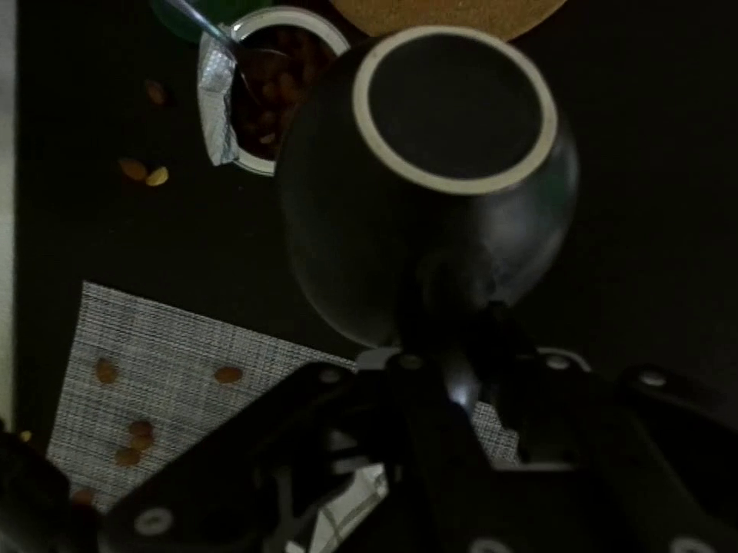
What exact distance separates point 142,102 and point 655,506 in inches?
14.80

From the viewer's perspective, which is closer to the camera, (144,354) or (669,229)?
(669,229)

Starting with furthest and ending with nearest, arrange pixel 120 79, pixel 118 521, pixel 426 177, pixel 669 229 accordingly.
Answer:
pixel 120 79, pixel 669 229, pixel 426 177, pixel 118 521

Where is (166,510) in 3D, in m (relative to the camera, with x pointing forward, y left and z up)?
(0.082, 0.030, -0.034)

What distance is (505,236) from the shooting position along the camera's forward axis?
0.138 meters

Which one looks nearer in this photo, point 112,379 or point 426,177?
point 426,177

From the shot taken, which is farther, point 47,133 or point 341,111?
point 47,133

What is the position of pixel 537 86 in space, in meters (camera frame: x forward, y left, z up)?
(0.142, -0.042, 0.047)

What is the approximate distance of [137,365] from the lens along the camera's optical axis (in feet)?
1.238

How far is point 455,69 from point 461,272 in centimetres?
5.0

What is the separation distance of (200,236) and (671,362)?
29.8 cm

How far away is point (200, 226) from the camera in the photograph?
367mm

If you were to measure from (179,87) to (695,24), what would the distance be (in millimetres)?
310

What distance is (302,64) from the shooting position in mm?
307

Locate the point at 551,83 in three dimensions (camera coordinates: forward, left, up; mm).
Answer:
(335, -106, 113)

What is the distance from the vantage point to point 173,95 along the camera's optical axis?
365 mm

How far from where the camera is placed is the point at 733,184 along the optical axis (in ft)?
1.074

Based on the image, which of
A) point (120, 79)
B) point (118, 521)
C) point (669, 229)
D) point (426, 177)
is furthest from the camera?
point (120, 79)

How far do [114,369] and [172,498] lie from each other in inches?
13.02

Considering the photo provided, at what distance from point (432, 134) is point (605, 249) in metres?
0.238

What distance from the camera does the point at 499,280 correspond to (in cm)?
14.6

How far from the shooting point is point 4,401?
383mm

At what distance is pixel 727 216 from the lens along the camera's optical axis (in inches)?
12.91
